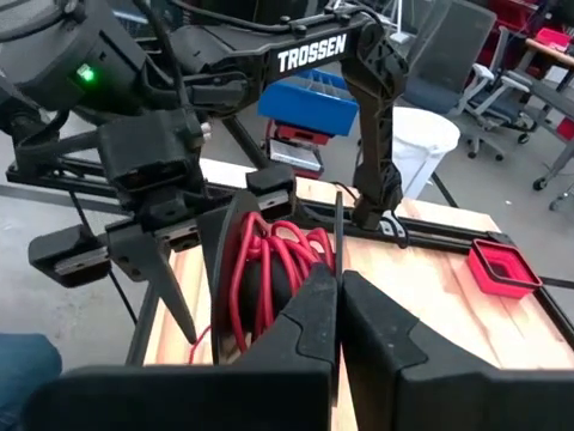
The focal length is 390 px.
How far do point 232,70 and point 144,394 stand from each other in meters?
0.332

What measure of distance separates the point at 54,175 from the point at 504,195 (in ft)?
10.411

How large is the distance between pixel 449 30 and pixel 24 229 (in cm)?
287.0

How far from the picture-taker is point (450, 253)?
2.683ft

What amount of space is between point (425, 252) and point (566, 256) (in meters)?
2.370

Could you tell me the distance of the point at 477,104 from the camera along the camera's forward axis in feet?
10.999

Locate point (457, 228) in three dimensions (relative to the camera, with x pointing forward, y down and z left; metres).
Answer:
(0.875, 0.029, -0.393)

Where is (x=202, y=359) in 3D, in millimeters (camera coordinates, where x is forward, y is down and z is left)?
(492, 183, 106)

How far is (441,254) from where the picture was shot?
81.0 cm

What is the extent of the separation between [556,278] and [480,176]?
3.749ft

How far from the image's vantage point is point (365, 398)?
0.075m

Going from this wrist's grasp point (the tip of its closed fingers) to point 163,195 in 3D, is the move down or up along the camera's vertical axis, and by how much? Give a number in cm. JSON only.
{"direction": "up", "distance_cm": 3.2}

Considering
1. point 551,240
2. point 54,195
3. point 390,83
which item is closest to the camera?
point 390,83

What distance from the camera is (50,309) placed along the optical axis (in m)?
1.316

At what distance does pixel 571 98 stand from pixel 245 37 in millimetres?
3965

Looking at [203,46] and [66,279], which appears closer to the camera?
[66,279]

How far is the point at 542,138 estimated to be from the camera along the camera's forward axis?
4.340m

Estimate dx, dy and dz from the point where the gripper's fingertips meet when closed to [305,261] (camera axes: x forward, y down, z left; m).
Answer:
(0.006, -0.005, 0.009)

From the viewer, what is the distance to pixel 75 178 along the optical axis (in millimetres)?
681

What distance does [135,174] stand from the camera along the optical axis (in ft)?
0.757

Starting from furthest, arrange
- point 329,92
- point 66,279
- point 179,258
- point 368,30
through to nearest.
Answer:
point 329,92, point 179,258, point 368,30, point 66,279

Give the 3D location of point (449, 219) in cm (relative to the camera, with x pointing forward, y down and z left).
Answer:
(92.3, 1.0, -39.4)

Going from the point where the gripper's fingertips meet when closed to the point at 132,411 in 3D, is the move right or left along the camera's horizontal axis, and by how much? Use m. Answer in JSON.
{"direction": "left", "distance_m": 0.028}

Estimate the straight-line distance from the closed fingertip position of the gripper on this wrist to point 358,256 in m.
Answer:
0.639

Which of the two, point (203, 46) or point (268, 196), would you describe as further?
point (203, 46)

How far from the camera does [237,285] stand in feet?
0.360

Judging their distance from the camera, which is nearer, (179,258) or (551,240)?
(179,258)
